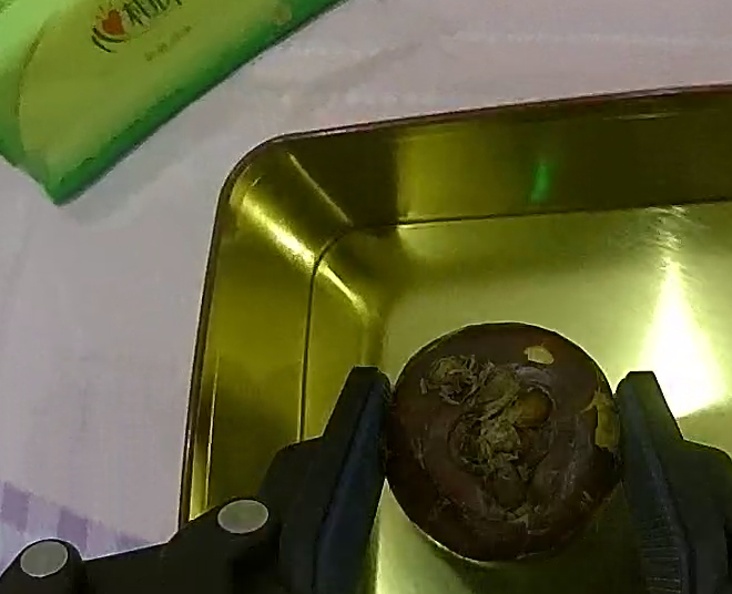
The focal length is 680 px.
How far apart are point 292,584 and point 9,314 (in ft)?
0.60

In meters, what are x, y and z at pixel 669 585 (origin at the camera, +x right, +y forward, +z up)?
(0.036, 0.075, -0.038)

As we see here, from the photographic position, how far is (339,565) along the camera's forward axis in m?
0.09

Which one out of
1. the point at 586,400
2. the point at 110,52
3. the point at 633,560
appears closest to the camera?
the point at 586,400

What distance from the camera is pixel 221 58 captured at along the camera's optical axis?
0.661 ft

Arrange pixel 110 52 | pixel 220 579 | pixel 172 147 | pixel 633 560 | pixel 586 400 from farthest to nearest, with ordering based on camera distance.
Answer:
pixel 172 147, pixel 110 52, pixel 633 560, pixel 586 400, pixel 220 579

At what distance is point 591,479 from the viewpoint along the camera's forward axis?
10.2cm

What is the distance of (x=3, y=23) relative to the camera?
171 millimetres

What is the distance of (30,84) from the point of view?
0.18 metres

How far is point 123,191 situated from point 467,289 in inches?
4.82

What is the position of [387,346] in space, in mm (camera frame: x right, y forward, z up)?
(5, 162, -12)

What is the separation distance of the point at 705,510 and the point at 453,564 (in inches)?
2.95

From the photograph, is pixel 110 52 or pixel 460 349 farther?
pixel 110 52

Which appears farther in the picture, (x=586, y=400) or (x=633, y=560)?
(x=633, y=560)

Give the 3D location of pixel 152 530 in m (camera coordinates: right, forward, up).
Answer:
(-0.060, 0.173, -0.064)

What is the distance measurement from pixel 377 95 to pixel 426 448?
114mm

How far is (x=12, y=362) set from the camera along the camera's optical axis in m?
0.21

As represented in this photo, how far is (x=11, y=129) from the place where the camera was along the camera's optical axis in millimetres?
189

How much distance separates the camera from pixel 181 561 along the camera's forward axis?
0.08 m

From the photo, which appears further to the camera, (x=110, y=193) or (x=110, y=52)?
(x=110, y=193)

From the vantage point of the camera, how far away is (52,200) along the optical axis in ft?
0.72

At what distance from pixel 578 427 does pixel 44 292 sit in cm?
18.1
